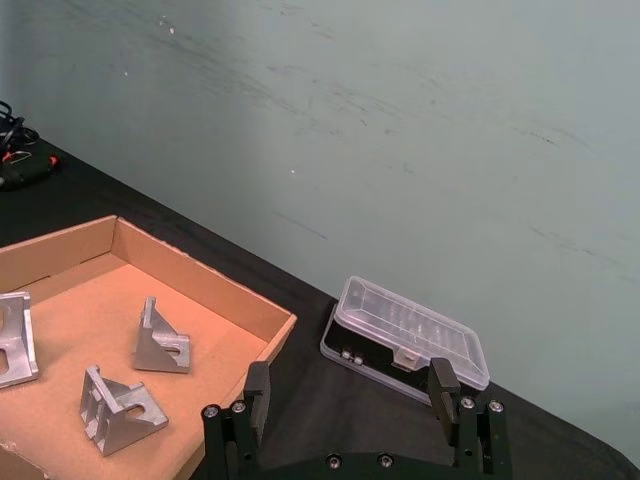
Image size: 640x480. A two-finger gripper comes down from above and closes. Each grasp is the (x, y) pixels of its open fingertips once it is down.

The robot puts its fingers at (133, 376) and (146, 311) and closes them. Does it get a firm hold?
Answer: Yes

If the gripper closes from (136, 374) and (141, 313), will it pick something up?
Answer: Yes

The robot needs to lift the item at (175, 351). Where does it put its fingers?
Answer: [[119, 365], [179, 319]]

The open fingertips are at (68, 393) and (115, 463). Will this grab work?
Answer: Yes

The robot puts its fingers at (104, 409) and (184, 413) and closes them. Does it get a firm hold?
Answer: No

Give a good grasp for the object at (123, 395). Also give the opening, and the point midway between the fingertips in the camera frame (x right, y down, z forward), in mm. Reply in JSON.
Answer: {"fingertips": [[74, 361], [162, 462]], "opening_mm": 90, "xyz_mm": [-123, 101, 235]}

